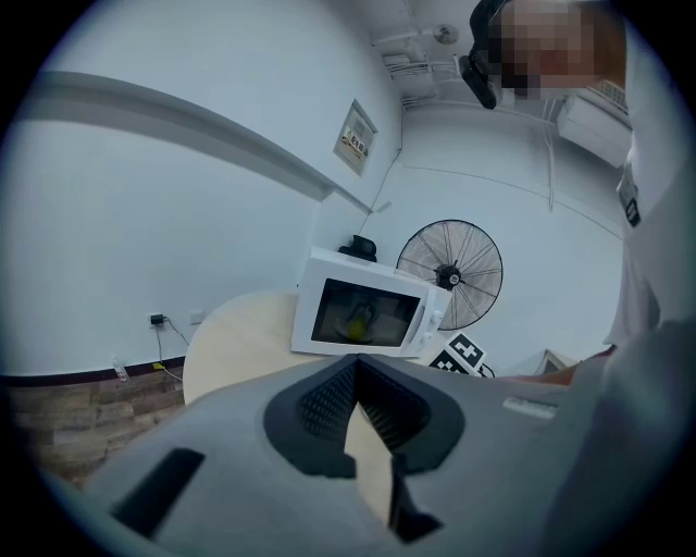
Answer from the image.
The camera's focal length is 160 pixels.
- the spot at (250, 177) distance from lens (meters): 0.828
- the spot at (305, 223) / the spot at (262, 262) distance (meters): 0.467
- the spot at (305, 223) depth estimate (meters): 1.296
- the spot at (262, 262) distance to camera (meters): 1.109
- farthest of the spot at (202, 306) and the spot at (251, 271): spot at (251, 271)
- sensor-to-spot at (207, 331) distance (meters): 0.335
